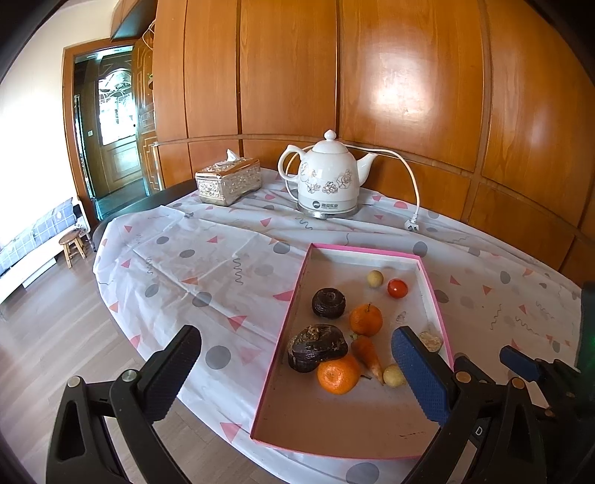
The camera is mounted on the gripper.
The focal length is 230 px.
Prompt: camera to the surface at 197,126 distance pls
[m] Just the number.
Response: 0.829

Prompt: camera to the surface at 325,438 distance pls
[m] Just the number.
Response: 0.160

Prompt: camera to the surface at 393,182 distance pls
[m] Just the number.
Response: 0.543

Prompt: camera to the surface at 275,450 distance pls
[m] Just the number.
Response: 0.163

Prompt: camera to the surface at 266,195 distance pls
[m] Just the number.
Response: 0.637

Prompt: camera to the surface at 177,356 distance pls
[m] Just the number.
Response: 0.081

